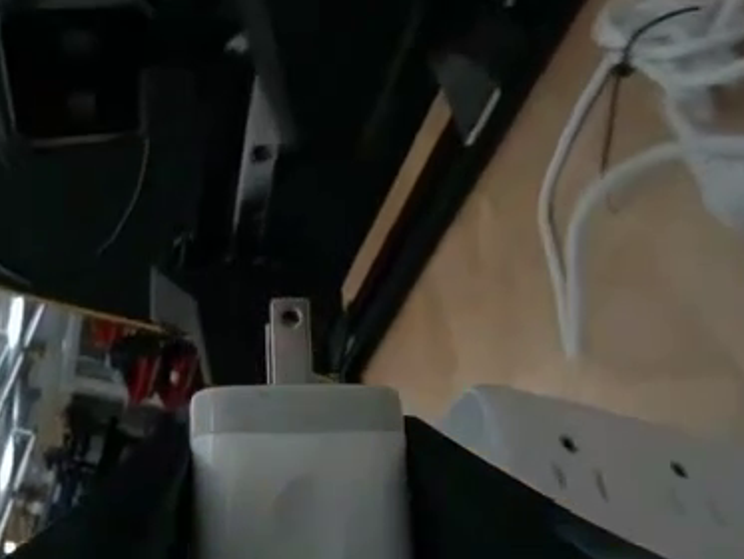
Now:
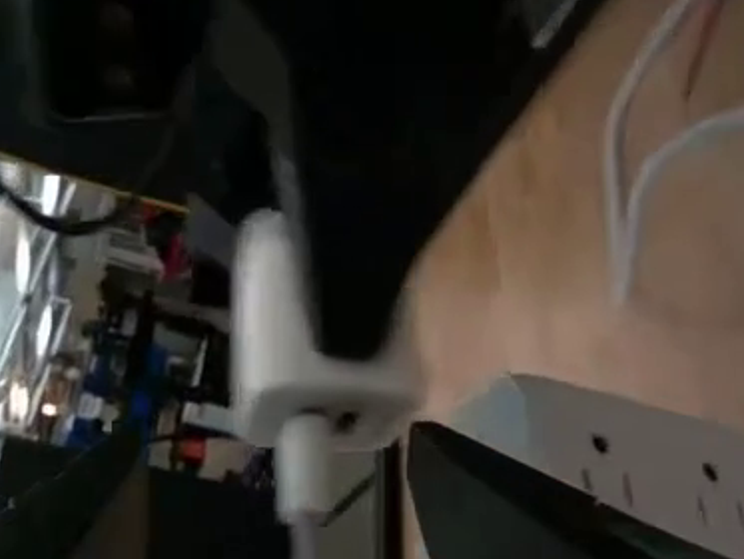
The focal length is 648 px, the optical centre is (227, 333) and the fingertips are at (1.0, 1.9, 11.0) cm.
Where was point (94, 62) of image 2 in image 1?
[57, 89]
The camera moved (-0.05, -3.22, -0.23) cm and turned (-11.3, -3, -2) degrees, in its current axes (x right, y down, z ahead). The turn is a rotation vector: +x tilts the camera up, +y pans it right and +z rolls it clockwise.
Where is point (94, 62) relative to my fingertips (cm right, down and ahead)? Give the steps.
Same point in image 1: (57, 89)
Lens distortion: small
Without the rotation = (57, 89) rotated by (11.3, 3, 2) degrees = (89, -72)
Disparity in y = -72 − 62 = -134 px
Pixels from centre = -72 − 333 = -405 px
Depth = (focal length × move down − pixels from centre × move ahead) / disparity = (648 × (-3.22) − (-405) × (-0.23)) / (-134) = (-2086.56 − 93.15) / (-134) = -2179.71 / (-134) = 16.3 cm
Right of the camera = (x − centre x) × depth / focal length = (94 − 227) × 16.3 / 648 = -3.3 cm
Down from the camera = (y − centre y) × depth / focal length = (62 − 333) × 16.3 / 648 = -6.8 cm
From the fingertips = (right, down, depth) − fingertips = (-3.3, -6.8, 16.3) − (1.0, 1.9, 11.0) = (-4.3, -8.7, 5.3) cm
Between the fingers? no
